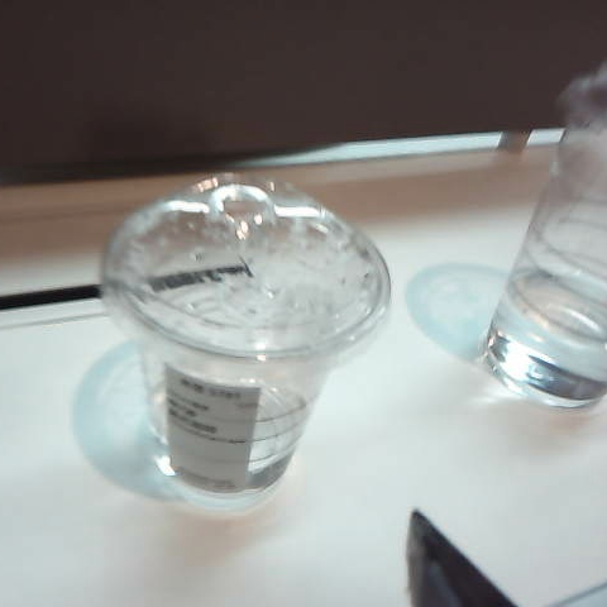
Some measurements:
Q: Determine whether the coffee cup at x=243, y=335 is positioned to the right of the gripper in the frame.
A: yes
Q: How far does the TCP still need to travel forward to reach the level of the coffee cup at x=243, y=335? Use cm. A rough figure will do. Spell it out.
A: nine centimetres
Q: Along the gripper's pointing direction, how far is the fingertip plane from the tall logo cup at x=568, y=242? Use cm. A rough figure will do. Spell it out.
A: eighteen centimetres
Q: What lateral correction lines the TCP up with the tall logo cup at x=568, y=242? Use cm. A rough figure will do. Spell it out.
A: sixteen centimetres right
